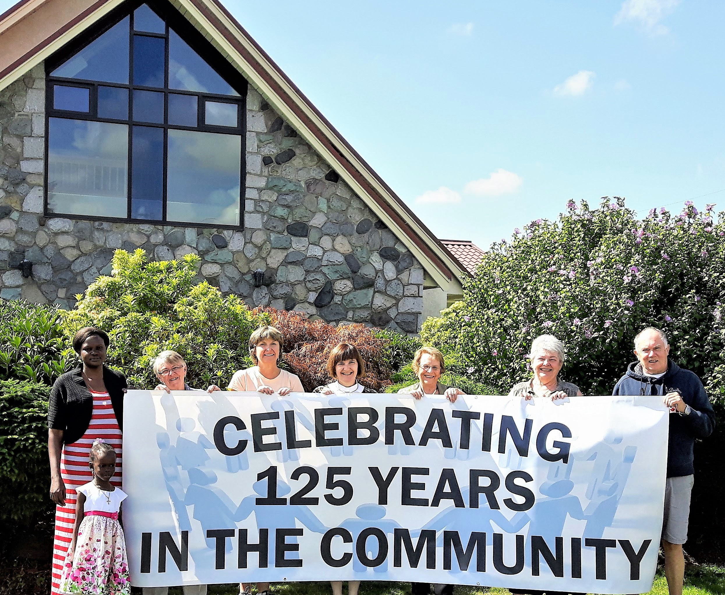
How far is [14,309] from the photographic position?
23.8ft

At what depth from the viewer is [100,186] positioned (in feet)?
29.9

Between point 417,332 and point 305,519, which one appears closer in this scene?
point 305,519

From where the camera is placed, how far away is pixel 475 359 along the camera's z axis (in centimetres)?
692

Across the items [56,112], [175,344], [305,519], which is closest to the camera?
[305,519]

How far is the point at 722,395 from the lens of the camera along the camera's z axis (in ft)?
18.9

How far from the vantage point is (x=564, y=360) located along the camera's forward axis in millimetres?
5085

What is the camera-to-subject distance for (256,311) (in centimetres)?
791

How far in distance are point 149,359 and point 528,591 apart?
341cm

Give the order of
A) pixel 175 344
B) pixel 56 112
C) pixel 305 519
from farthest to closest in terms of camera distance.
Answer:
pixel 56 112
pixel 175 344
pixel 305 519

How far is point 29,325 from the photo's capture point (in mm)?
6298

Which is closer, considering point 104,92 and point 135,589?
point 135,589

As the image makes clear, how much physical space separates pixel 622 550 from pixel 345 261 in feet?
19.2

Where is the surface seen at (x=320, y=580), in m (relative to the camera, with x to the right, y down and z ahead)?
(-0.27, 1.85, 4.76)

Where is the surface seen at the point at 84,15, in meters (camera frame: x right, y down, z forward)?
(-3.26, -3.31, 8.63)

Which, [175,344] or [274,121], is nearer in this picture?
[175,344]

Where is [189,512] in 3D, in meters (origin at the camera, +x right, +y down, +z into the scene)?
(-1.08, 1.34, 4.54)

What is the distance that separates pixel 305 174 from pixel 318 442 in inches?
218

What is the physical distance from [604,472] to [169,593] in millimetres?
3144

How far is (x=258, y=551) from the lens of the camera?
4.55 metres

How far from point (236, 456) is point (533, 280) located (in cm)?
334

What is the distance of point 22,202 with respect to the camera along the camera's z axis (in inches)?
342

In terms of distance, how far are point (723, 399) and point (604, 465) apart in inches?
72.0
